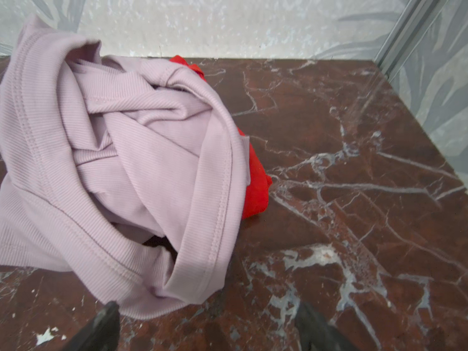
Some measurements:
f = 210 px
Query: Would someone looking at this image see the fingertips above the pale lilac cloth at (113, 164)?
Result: No.
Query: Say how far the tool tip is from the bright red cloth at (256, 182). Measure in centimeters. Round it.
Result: Measured at the fingertips, my distance to the bright red cloth at (256, 182) is 13 cm.
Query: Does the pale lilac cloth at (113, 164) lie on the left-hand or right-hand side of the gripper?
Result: The lateral correction needed for the pale lilac cloth at (113, 164) is to the left.
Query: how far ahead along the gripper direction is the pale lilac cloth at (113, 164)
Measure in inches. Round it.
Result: Looking down the gripper's axis, the fingertips are behind the pale lilac cloth at (113, 164) by 3 in.
